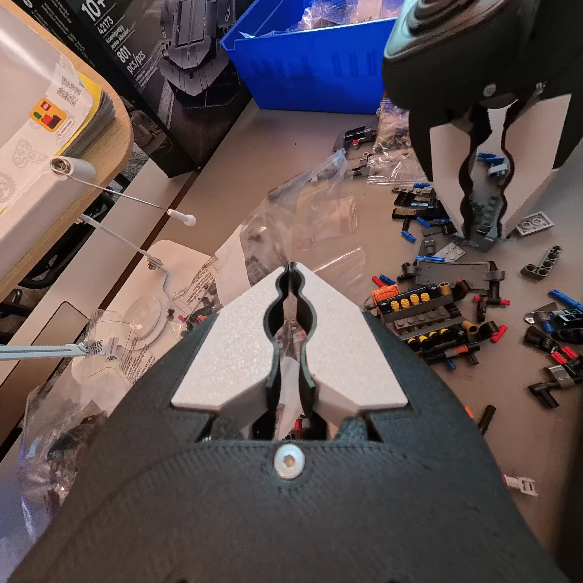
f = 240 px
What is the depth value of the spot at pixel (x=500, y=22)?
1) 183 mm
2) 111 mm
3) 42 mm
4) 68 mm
4)

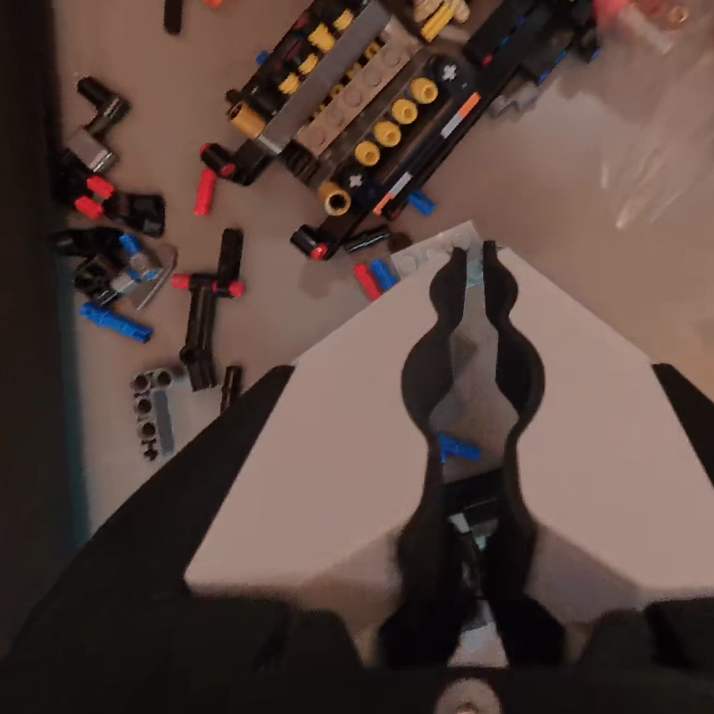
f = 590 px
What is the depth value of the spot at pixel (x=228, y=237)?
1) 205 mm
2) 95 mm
1)

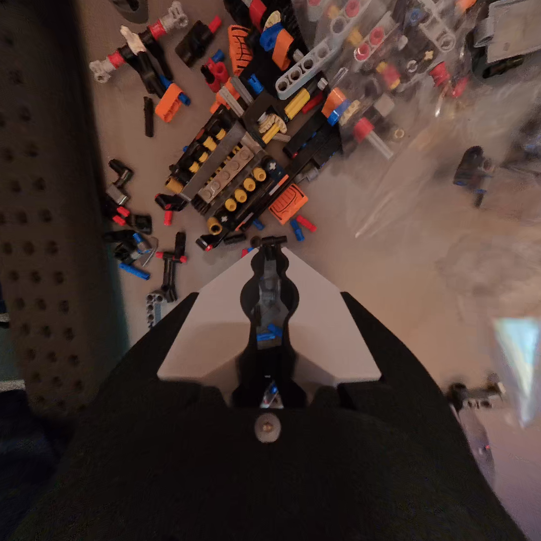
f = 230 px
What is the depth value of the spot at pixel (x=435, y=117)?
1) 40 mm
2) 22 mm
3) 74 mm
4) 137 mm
4)

